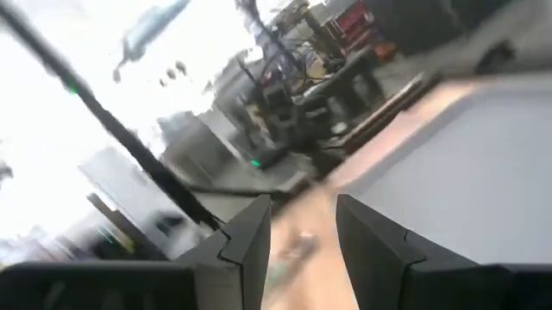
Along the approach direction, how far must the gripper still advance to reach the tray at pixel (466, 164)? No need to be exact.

around 0.26 metres

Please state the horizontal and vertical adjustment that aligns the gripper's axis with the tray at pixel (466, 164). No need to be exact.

right 0.25 metres and down 0.09 metres

